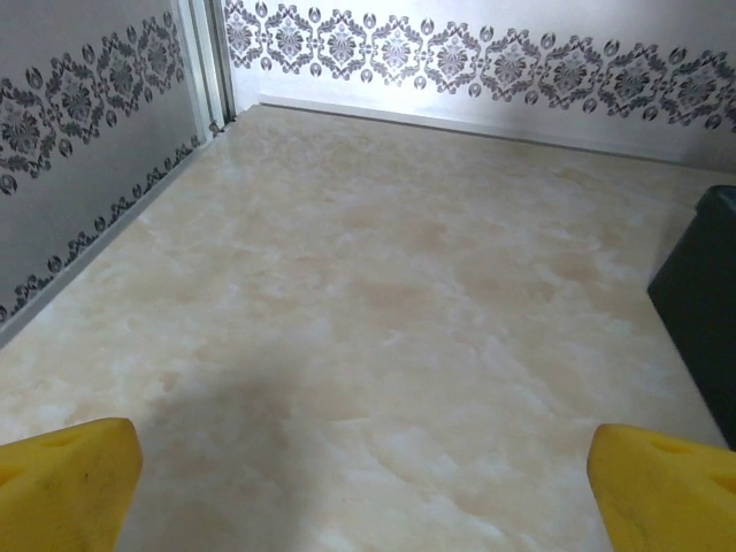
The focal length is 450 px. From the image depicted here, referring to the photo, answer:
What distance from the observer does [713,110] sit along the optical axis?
0.44m

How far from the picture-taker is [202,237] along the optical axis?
355 millimetres

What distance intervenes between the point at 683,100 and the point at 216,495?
0.53 meters

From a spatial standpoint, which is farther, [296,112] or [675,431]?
[296,112]

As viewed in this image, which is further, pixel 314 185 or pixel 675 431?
pixel 314 185

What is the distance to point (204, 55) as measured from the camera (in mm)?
503

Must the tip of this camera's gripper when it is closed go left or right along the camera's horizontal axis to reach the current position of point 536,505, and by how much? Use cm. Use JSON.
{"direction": "right", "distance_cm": 8.4}

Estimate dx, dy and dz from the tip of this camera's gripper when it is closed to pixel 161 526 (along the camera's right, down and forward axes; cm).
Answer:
(-9.2, 7.8, 11.1)

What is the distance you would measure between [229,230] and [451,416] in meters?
0.22

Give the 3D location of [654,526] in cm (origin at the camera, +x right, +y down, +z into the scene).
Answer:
(4.9, 4.1, 7.5)

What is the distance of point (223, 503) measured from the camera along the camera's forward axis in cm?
21.2

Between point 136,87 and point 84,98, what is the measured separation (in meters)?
0.07

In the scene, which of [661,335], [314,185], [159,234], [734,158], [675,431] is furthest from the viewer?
[734,158]

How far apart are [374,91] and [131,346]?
37.8cm

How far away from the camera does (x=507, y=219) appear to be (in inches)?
15.23

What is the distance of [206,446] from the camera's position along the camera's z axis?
232 mm

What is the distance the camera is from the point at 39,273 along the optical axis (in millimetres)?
362

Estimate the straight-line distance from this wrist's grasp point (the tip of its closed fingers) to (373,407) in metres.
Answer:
0.16

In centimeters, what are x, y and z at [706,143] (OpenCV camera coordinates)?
(35.7, -14.1, 46.1)

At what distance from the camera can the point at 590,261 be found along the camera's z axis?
350mm

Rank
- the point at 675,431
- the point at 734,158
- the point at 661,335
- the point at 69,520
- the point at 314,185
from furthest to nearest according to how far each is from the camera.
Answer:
the point at 734,158 > the point at 314,185 > the point at 661,335 > the point at 675,431 > the point at 69,520

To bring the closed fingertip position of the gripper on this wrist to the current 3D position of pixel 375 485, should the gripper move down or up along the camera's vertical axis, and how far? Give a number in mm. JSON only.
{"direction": "down", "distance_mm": 67}

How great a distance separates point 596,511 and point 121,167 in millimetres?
465

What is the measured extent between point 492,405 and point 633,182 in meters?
0.31

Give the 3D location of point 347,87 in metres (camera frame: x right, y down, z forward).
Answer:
(-0.014, -0.219, 0.514)

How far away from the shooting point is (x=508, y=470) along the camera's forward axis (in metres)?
0.23

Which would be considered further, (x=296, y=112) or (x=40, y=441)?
(x=296, y=112)
